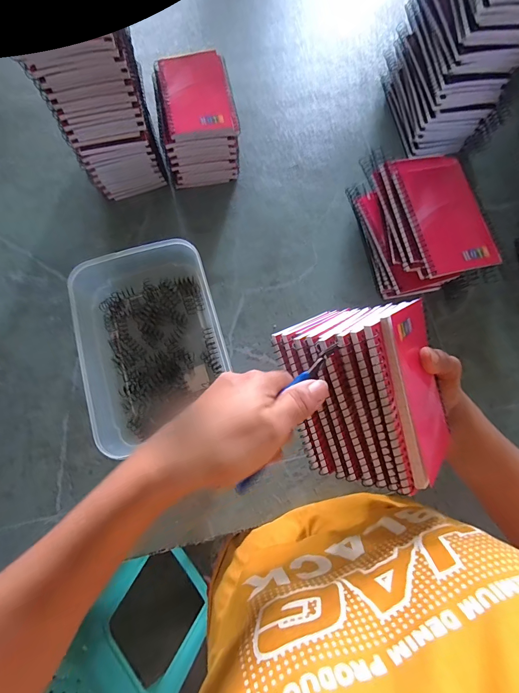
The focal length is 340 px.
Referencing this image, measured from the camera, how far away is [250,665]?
0.592 ft

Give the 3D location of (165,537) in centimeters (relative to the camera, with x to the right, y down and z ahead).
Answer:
(-10.6, 21.6, 38.5)

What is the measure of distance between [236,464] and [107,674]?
731mm

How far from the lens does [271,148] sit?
0.536 m

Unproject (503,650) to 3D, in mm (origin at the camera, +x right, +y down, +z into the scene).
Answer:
(114, 143, 160)

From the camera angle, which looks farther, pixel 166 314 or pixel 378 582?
pixel 166 314

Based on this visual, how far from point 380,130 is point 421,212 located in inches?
10.20

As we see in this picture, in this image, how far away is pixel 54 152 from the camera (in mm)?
537

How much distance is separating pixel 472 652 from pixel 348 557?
0.341 feet

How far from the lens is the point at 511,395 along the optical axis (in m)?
0.439

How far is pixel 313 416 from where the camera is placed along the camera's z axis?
0.294 meters

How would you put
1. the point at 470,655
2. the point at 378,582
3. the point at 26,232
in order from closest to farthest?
the point at 470,655, the point at 378,582, the point at 26,232

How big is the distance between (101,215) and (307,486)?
1.566 ft

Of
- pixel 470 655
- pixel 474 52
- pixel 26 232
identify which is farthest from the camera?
pixel 26 232

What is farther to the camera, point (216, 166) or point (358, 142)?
point (358, 142)

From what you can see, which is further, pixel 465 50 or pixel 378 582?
pixel 465 50

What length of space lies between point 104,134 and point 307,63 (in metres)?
0.394

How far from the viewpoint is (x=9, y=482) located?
41.3cm

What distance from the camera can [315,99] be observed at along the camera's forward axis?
566 mm

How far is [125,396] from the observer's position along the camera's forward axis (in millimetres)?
426

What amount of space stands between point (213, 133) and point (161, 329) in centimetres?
26.8

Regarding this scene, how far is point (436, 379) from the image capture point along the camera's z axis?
11.93 inches

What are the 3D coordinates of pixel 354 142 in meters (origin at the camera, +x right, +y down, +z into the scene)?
(0.152, -0.325, 0.545)
